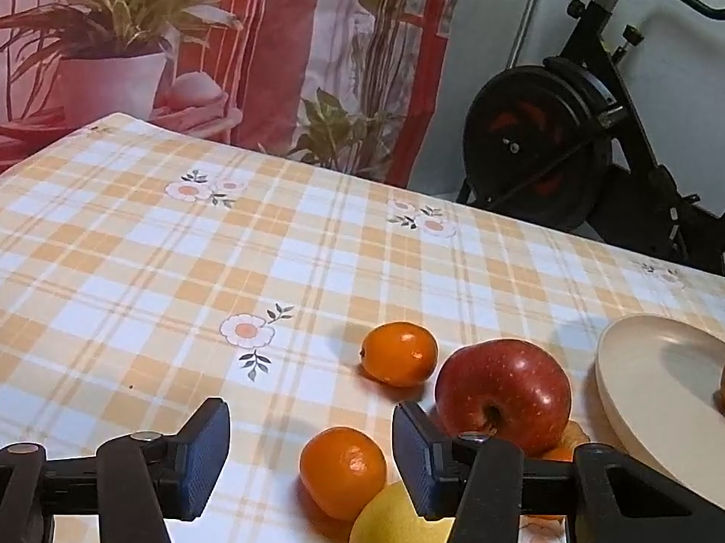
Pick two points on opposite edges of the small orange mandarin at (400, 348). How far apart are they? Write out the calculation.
Actual size ≈ 3.5 cm
Endpoints: (391, 386), (407, 322)
Apparent size = √((407 − 391)² + (386 − 322)²) = 66 px
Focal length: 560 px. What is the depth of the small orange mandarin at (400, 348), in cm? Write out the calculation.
Distance from the camera = focal length × actual size / apparent size = 560 × 3.5 / 66 = 29.7 cm
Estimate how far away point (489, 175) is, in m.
1.523
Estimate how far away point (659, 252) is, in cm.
113.9
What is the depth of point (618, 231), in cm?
124.9
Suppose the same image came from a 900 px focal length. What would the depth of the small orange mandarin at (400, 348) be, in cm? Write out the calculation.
Distance from the camera = focal length × actual size / apparent size = 900 × 3.5 / 66 = 47.7 cm
